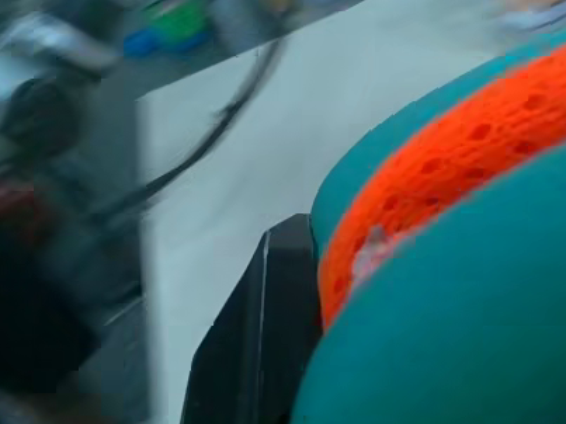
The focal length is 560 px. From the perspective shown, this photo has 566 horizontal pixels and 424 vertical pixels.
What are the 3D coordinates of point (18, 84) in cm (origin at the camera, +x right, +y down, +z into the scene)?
(-16.3, -7.9, 34.4)

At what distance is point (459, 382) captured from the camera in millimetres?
51

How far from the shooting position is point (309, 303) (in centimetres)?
6.6

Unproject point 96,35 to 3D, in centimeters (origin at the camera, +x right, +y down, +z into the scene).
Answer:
(-11.8, -11.2, 35.3)

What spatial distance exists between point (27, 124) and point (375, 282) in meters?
0.350

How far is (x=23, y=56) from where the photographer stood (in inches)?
13.84

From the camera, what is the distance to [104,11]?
34.5 centimetres

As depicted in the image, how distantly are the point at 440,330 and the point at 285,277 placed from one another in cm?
2.3

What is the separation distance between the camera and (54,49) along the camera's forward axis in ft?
1.148

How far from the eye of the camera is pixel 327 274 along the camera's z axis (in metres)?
0.068

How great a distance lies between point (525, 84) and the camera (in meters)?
0.064

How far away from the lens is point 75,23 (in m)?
0.347

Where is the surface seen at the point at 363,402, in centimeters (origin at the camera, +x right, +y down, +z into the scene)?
(0.8, 1.9, 5.4)

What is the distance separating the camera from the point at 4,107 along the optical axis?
1.136 ft

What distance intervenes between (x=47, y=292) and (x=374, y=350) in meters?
0.904

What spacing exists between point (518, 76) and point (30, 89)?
13.47 inches
